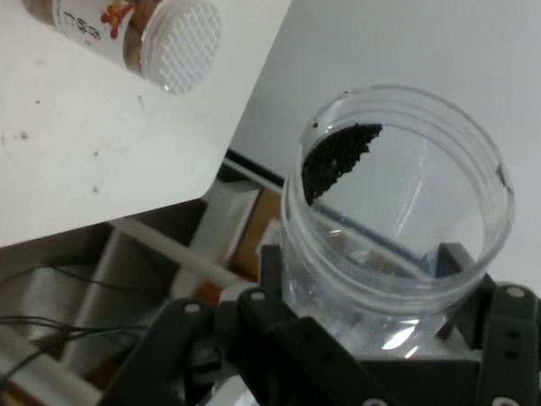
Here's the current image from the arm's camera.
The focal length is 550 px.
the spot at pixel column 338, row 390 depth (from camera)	10 centimeters
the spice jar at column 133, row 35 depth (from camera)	34 centimeters
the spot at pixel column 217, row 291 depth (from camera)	130 centimeters
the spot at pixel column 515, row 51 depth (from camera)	90 centimeters
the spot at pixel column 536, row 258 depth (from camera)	100 centimeters
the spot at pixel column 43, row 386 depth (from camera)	77 centimeters
